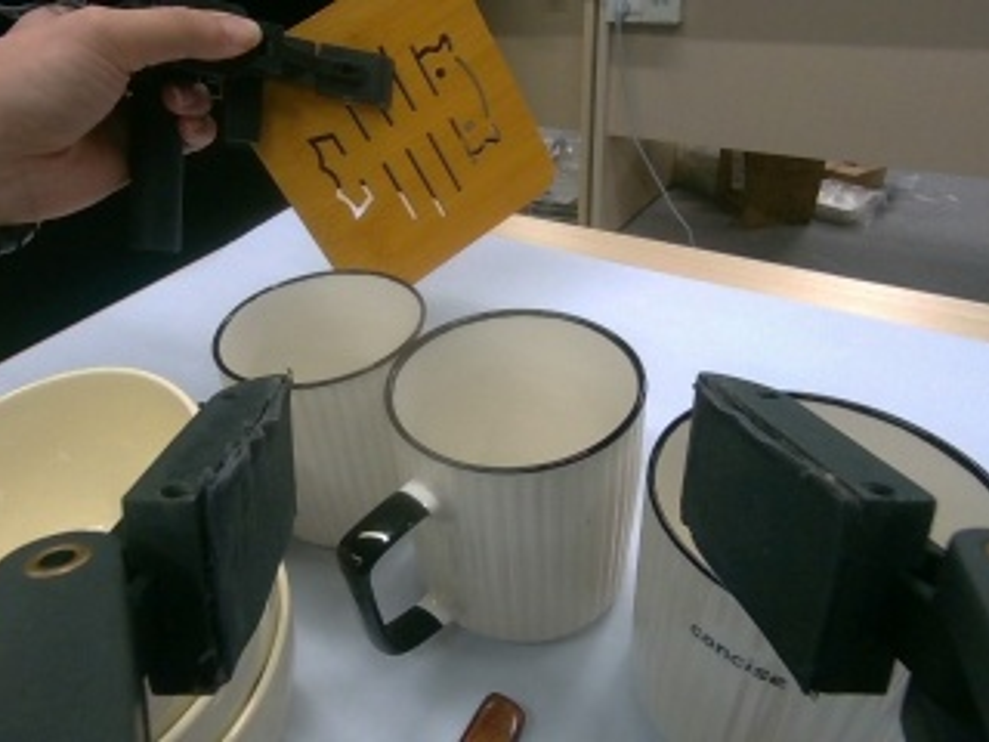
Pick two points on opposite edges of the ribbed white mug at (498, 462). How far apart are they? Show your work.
Physical size ≈ 12.0 cm
Edges: (468, 627), (526, 311)
Size in the image = √((526 - 468)² + (627 - 311)²) = 321 px
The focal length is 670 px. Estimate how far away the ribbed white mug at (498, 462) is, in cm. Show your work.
Distance from the camera = focal length · physical size / size in the image = 670 · 12.0 / 321 = 25.0 cm
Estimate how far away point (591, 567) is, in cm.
22.7
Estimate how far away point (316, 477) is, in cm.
26.5
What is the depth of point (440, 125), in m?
0.363
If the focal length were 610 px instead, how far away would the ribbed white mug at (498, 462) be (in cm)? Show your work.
Distance from the camera = focal length · physical size / size in the image = 610 · 12.0 / 321 = 22.8 cm
